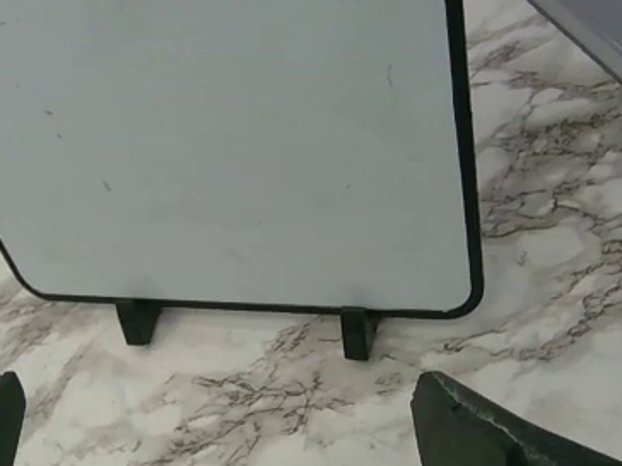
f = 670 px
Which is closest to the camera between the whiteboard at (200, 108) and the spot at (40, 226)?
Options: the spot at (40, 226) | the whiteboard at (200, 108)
the whiteboard at (200, 108)
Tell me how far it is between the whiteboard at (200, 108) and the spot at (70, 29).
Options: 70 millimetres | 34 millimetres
70 millimetres
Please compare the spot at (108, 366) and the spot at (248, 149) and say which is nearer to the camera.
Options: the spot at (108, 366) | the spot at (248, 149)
the spot at (248, 149)
